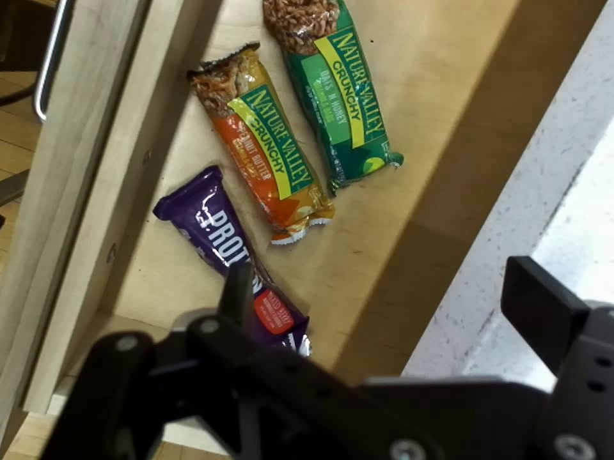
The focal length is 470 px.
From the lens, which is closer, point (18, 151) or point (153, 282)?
point (153, 282)

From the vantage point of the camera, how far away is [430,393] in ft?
0.304

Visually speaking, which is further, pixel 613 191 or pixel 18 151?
pixel 18 151

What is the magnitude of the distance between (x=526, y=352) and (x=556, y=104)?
0.335ft

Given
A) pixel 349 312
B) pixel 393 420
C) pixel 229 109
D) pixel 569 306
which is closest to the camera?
pixel 393 420

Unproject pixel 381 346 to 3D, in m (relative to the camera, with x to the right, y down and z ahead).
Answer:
(0.057, 0.090, 0.365)

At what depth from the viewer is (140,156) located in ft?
0.784

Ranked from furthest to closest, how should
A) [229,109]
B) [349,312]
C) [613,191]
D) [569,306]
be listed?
1. [349,312]
2. [229,109]
3. [613,191]
4. [569,306]

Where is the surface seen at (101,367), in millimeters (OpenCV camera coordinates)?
(-43, 29, 96)

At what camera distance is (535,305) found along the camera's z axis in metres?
0.142

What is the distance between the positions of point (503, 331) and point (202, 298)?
20.9 centimetres

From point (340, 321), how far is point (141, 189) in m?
0.172

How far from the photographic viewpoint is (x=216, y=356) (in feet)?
0.330

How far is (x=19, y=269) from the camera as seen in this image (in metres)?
0.195

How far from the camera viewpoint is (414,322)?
361 millimetres

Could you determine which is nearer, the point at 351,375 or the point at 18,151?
the point at 351,375

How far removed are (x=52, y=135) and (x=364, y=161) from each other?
0.175m

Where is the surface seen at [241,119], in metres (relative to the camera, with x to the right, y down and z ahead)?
(-0.039, -0.065, 0.273)

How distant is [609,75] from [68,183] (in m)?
0.211

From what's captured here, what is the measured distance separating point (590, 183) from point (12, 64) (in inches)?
21.83

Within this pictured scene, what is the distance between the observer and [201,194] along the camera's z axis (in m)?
0.289

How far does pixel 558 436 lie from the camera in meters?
0.072

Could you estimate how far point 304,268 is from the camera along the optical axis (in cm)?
33.5
